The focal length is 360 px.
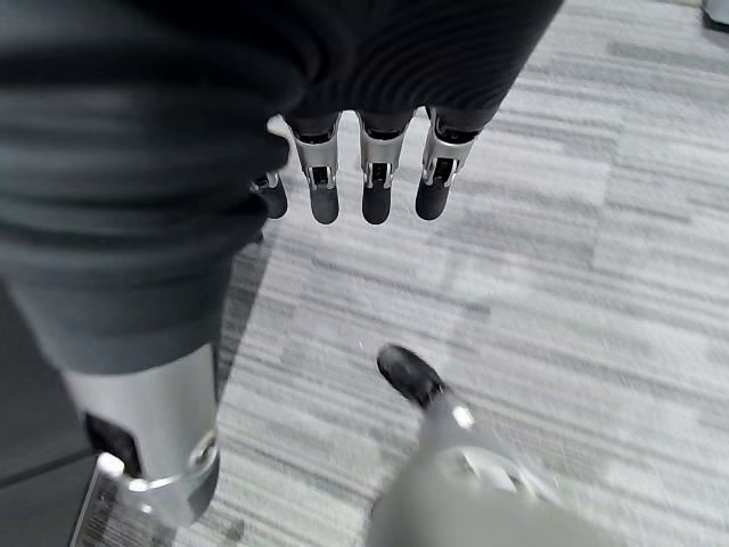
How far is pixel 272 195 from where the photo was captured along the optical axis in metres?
0.15

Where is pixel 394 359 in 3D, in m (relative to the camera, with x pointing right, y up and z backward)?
(0.080, -0.116, -0.594)

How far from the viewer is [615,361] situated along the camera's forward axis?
1.803 feet

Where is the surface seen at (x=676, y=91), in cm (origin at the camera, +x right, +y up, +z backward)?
(55.6, 33.2, -60.1)

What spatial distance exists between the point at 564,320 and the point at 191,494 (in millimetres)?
624

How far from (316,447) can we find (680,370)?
1.906 feet

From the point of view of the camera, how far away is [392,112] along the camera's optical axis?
87 mm

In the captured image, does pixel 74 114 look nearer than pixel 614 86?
Yes

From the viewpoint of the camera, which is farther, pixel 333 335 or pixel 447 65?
pixel 333 335

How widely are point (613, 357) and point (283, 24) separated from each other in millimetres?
668

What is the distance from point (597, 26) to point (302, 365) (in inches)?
32.11

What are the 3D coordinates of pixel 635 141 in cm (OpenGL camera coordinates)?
(48.1, 24.5, -60.0)

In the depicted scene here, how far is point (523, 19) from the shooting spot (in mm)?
63

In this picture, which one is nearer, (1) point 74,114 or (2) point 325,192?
(1) point 74,114

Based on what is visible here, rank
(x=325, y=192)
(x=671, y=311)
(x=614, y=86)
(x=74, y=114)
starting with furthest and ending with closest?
(x=614, y=86), (x=671, y=311), (x=325, y=192), (x=74, y=114)

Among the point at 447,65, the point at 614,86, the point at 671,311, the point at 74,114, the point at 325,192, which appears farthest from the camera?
the point at 614,86

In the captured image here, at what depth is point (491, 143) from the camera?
25.72 inches

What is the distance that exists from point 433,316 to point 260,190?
53.1 centimetres

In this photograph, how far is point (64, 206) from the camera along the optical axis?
41 mm

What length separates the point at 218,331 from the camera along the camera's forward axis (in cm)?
6.4

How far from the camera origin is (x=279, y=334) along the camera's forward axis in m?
0.69

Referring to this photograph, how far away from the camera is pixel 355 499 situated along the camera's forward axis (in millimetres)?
614

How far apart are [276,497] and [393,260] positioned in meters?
0.47
